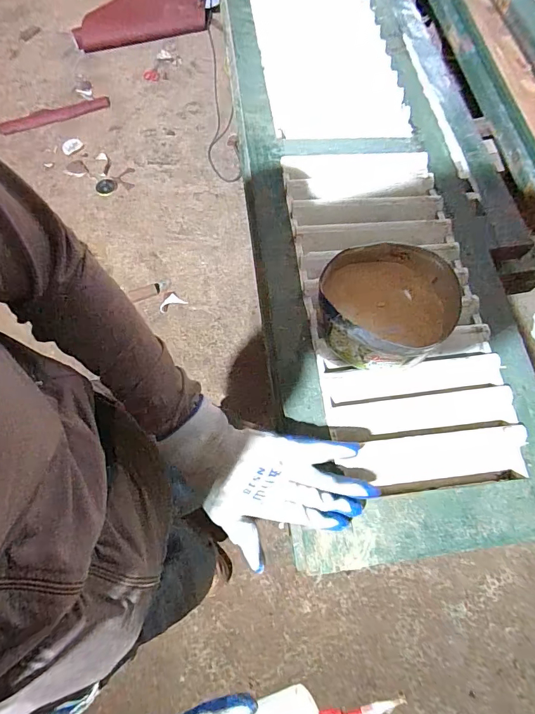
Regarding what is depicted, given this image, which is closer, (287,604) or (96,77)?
(287,604)

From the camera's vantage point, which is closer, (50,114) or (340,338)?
(340,338)

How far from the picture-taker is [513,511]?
424 millimetres

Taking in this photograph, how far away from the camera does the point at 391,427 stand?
0.46 meters

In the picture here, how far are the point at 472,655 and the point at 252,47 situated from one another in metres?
1.48

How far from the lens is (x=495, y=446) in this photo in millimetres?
447

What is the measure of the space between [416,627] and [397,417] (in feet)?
3.07

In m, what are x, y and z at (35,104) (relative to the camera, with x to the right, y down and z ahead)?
(-1.103, -1.196, 1.886)

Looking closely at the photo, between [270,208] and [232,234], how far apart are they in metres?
1.06

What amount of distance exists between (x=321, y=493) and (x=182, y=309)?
3.819 ft

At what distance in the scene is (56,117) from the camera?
181.8 cm

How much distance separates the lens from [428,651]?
104.9 cm

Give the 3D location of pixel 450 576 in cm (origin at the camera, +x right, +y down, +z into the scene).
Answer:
(51.6, 61.9, 111.9)

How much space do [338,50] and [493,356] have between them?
2.646 ft

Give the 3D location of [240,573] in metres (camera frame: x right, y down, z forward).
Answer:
(-0.078, 0.624, 1.146)

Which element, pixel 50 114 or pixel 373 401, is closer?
pixel 373 401

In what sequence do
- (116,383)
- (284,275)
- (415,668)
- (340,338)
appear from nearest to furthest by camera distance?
1. (116,383)
2. (340,338)
3. (284,275)
4. (415,668)

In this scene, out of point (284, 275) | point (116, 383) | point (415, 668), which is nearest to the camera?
point (116, 383)

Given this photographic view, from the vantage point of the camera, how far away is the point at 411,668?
41.05 inches

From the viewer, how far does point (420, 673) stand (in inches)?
40.96

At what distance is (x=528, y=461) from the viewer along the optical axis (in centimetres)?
44.5

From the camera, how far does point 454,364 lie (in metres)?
0.48

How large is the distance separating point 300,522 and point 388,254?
32.5 cm
